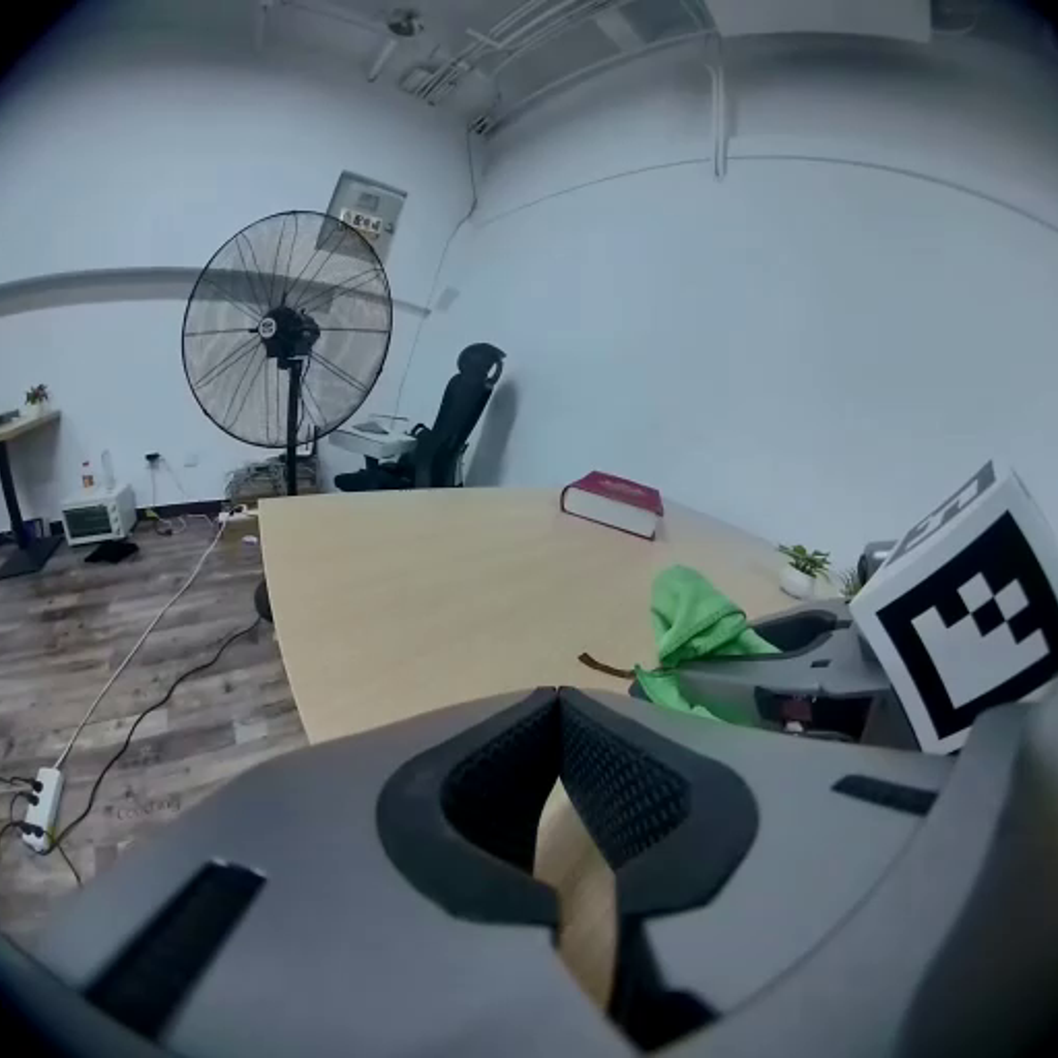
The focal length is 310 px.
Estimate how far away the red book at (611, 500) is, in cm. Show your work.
Physical span ≈ 16.3 cm
Opposite edges: (567, 486), (659, 516)
Span in the image = sqrt((659 - 567)^2 + (516 - 486)^2) = 97 px
Depth = focal length * physical span / span in the image = 310 * 16.3 / 97 = 52.1 cm
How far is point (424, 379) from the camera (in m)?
1.92
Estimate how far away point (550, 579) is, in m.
0.32
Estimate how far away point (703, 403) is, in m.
0.93
